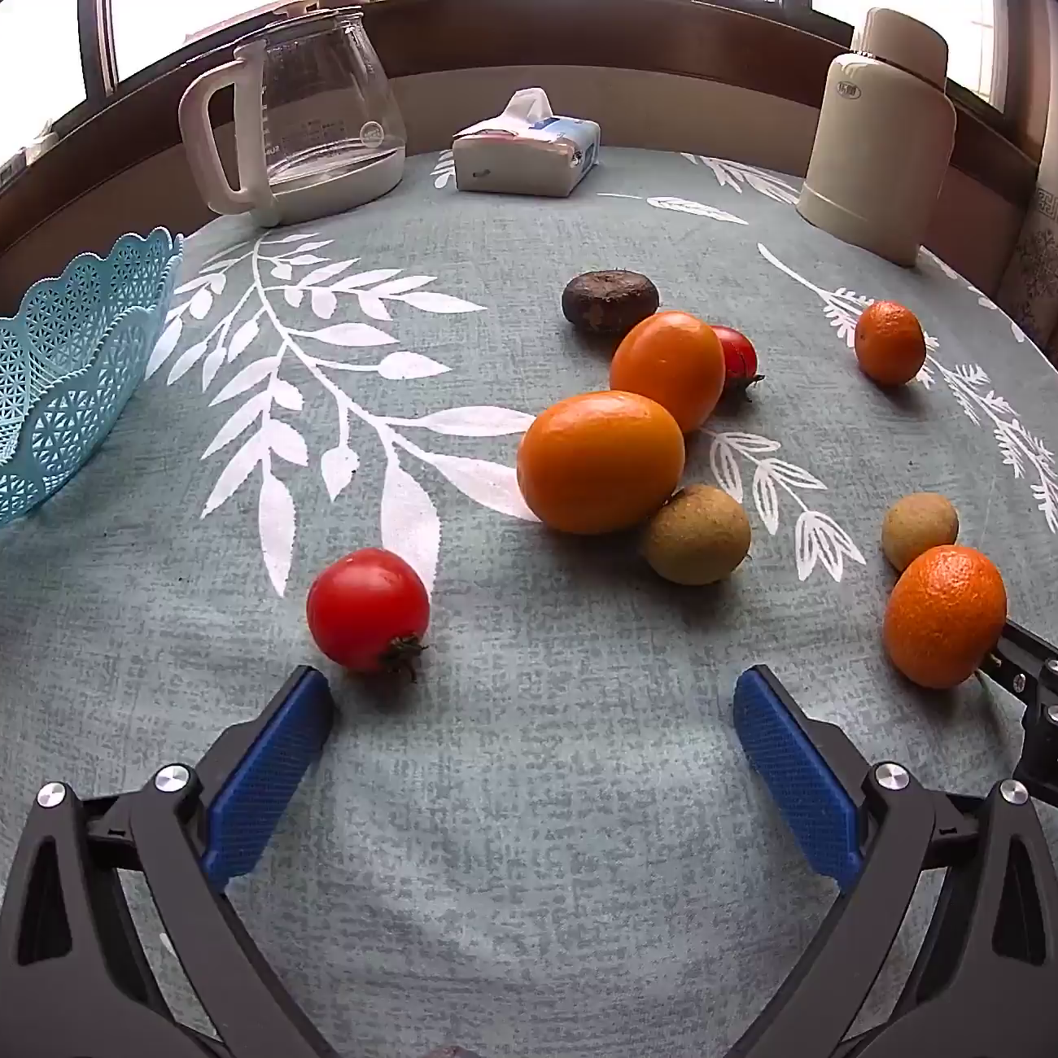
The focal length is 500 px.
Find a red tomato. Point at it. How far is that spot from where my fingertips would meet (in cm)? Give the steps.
Where the fingertips would meet: pixel (528, 664), depth ≈ 13.1 cm
Red tomato: pixel (369, 604), depth ≈ 10.2 cm
Ahead = object depth − fingertip depth = 10.2 − 13.1 = -2.9 cm
Right of the fingertips ≈ -3.4 cm
Down from the fingertips ≈ -2.0 cm
Straight-line distance = √(ahead² + right² + down²) = √((-2.9)² + (-3.4)² + (-2.0)²) = 4.9 cm
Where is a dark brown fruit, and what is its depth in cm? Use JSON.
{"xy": [604, 303], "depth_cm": 17.8}
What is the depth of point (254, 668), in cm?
11.2
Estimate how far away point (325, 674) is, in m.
0.113
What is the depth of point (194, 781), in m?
0.062
